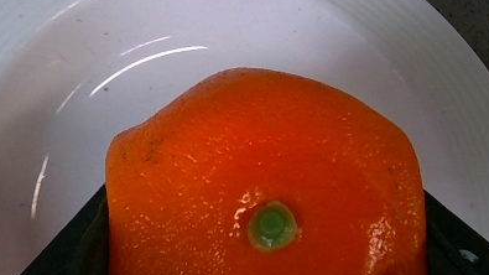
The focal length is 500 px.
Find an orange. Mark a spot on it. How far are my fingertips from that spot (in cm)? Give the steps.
Where the fingertips would meet: at (251, 192), depth ~ 10.2 cm
Orange: at (276, 149), depth ~ 8.1 cm
Ahead = object depth - fingertip depth = 8.1 - 10.2 = -2.1 cm
Right of the fingertips ~ 0.2 cm
Down from the fingertips ~ -1.1 cm
Total distance = sqrt(ahead**2 + right**2 + down**2) = sqrt((-2.1)**2 + 0.2**2 + (-1.1)**2) = 2.4 cm
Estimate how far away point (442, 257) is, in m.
0.076
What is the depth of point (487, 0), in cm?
24.9
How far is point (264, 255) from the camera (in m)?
0.076
